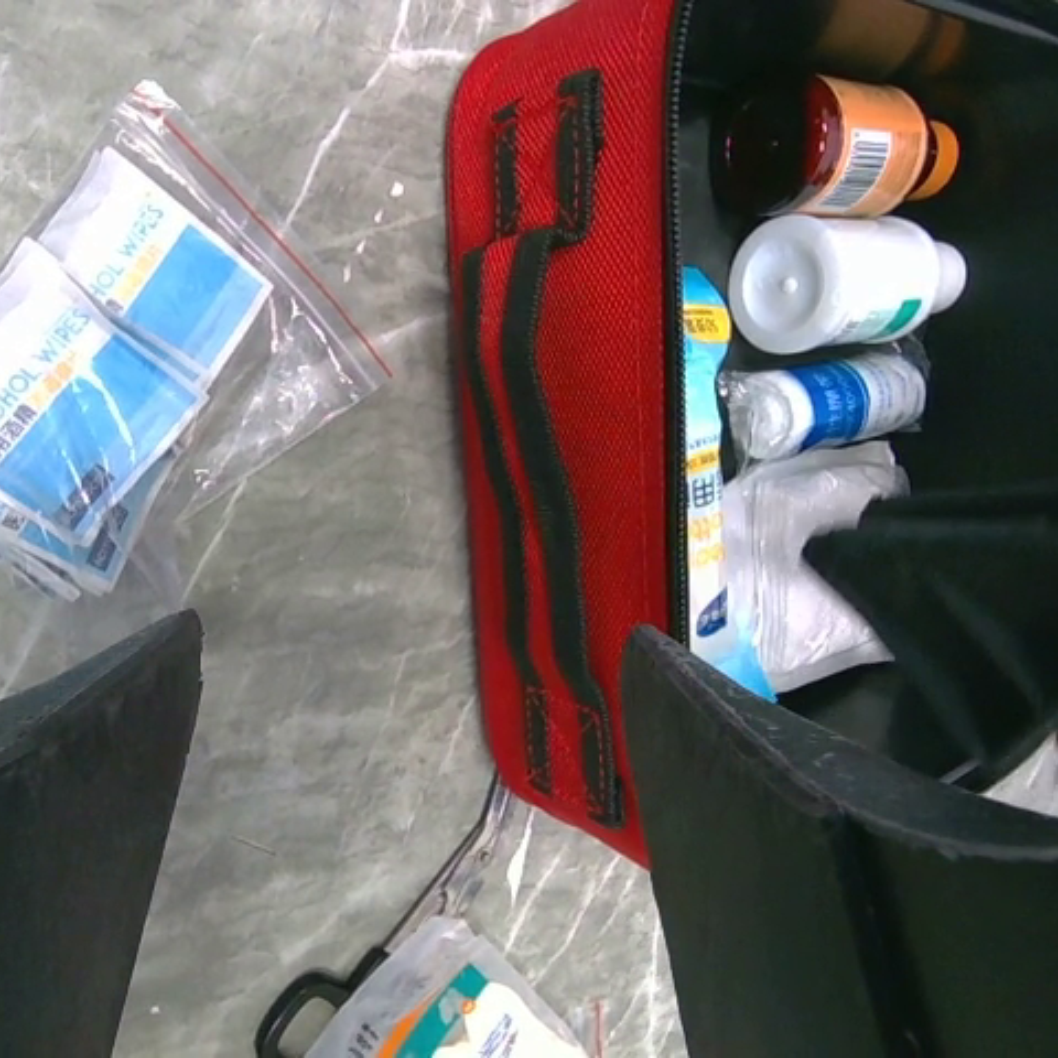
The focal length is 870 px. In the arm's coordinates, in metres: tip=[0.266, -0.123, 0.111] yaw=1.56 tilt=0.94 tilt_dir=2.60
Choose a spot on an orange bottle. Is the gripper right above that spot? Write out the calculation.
Orange bottle: at (843, 144)
Where the gripper would land: (210, 564)
Error right in the picture ≈ 0.184 m
Error up in the picture ≈ 0.128 m
Picture right, in the arm's axes = (cos(yaw), sin(yaw)) = (cos(1.56), sin(1.56)) = (0.011, 1.000)
Picture up, in the arm's axes = (-sin(yaw), cos(yaw)) = (-1.000, 0.011)
Move = error right · picture right + error up · picture up = 0.184 · (0.011, 1.000) + 0.128 · (-1.000, 0.011) = (-0.126, 0.185) m
Goal = tip + move = (0.266, -0.123) + (-0.126, 0.185) = (0.140, 0.062) m
Distance to move = √((-0.126)² + 0.185²) = 0.224 m
Lined up (within 0.02 m)? 0.224 ≥ 0.02, so no
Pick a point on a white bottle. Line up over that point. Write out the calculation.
White bottle: at (832, 274)
Where the gripper would land: (210, 564)
Error right in the picture ≈ 0.188 m
Error up in the picture ≈ 0.088 m
Picture right, in the arm's axes = (cos(yaw), sin(yaw)) = (cos(1.56), sin(1.56)) = (0.011, 1.000)
Picture up, in the arm's axes = (-sin(yaw), cos(yaw)) = (-1.000, 0.011)
Move = error right · picture right + error up · picture up = 0.188 · (0.011, 1.000) + 0.088 · (-1.000, 0.011) = (-0.086, 0.189) m
Goal = tip + move = (0.266, -0.123) + (-0.086, 0.189) = (0.180, 0.066) m
Distance to move = √((-0.086)² + 0.189²) = 0.208 m
Lined up before moving (within 0.02 m)? 0.208 ≥ 0.02, so no
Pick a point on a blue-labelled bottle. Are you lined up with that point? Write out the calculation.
Blue-labelled bottle: at (821, 406)
Where the gripper would land: (210, 564)
Error right in the picture ≈ 0.201 m
Error up in the picture ≈ 0.046 m
Picture right, in the arm's axes = (cos(yaw), sin(yaw)) = (cos(1.56), sin(1.56)) = (0.011, 1.000)
Picture up, in the arm's axes = (-sin(yaw), cos(yaw)) = (-1.000, 0.011)
Move = error right · picture right + error up · picture up = 0.201 · (0.011, 1.000) + 0.046 · (-1.000, 0.011) = (-0.044, 0.202) m
Goal = tip + move = (0.266, -0.123) + (-0.044, 0.202) = (0.222, 0.079) m
Distance to move = √((-0.044)² + 0.202²) = 0.207 m
Lined up (within 0.02 m)? 0.207 ≥ 0.02, so no
